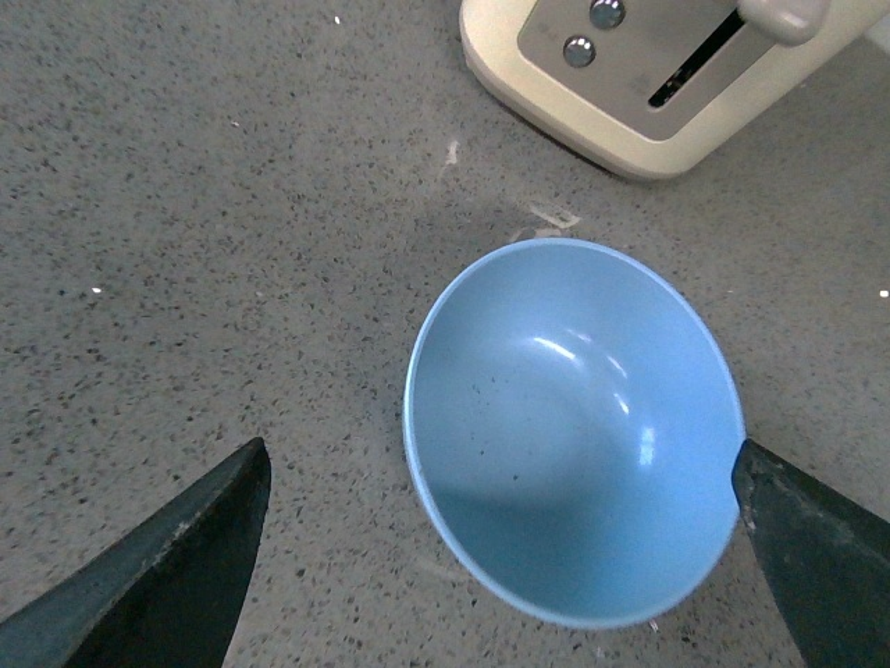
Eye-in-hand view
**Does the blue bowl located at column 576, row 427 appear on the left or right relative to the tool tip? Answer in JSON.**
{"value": "right"}

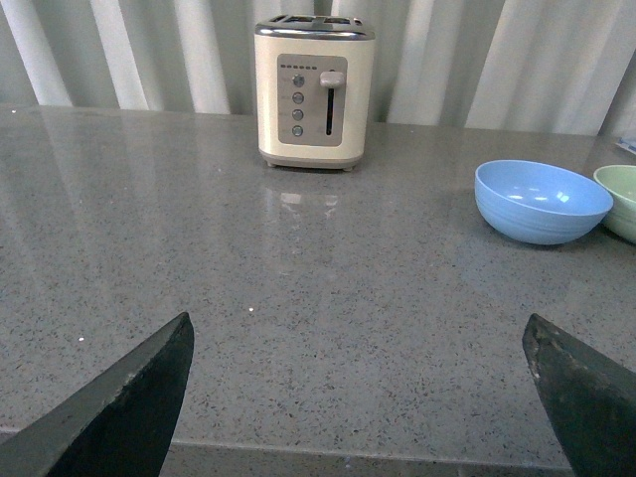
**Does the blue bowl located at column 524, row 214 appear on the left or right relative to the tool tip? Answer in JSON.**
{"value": "right"}

